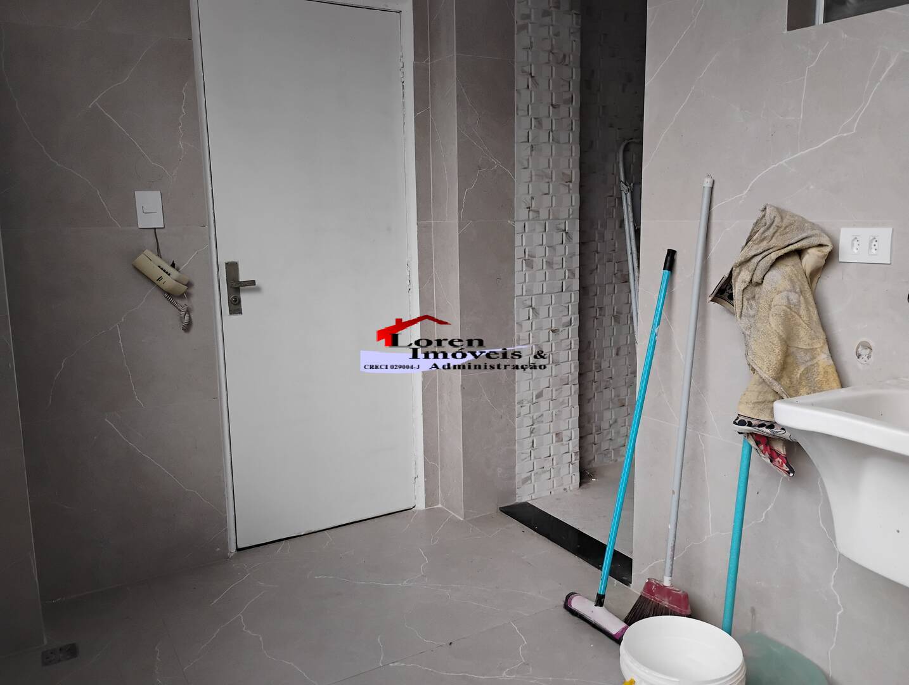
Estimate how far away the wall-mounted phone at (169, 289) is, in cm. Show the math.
Edges: (138, 255), (192, 324)
Actual size across the line of sight ≈ 28.7 cm
Size in the image = sqrt((192 - 138)^2 + (324 - 255)^2) = 88 px
Focal length ≈ 740 px
Depth = focal length * actual size / size in the image = 740 * 28.7 / 88 = 241.3 cm
